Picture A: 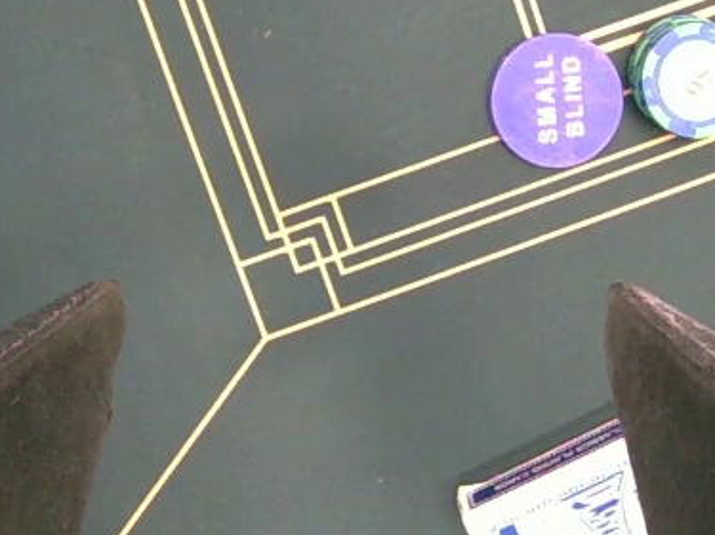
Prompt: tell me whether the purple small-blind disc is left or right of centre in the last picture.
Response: right

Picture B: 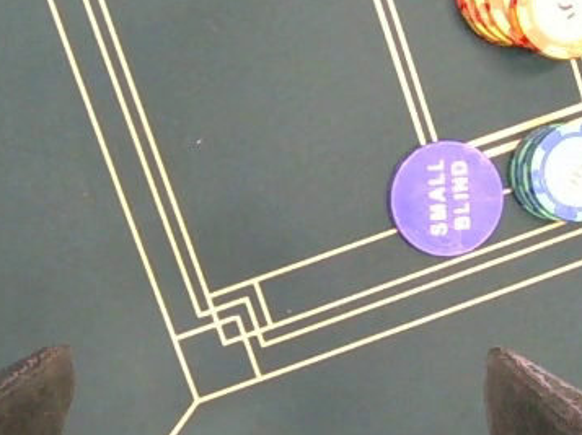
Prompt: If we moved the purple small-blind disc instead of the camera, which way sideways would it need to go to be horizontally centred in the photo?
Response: left

